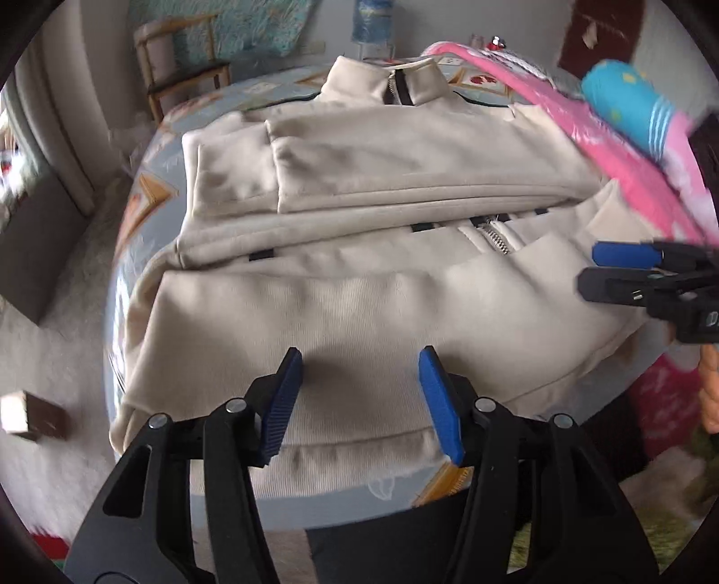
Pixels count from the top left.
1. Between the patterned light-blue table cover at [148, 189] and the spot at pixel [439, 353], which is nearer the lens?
the spot at pixel [439, 353]
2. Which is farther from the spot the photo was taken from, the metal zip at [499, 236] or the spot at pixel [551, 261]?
the metal zip at [499, 236]
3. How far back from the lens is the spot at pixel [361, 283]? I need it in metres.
0.144 metres
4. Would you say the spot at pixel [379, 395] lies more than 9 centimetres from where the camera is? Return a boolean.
true
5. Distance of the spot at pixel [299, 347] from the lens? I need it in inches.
5.0 inches
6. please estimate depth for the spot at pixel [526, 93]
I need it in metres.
0.414 metres
